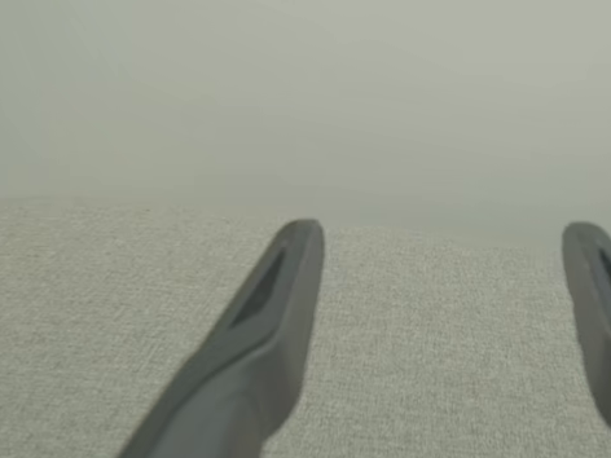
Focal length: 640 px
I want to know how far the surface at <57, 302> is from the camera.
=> I'd say 37.1 cm.
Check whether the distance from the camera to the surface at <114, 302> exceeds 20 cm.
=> yes
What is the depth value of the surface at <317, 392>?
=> It's 29.6 cm away.
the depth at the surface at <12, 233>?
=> 44.8 cm or so.
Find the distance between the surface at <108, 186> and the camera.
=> The camera is 84.5 cm from the surface at <108, 186>.
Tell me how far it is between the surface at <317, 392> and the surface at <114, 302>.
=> It comes to 13.1 cm.
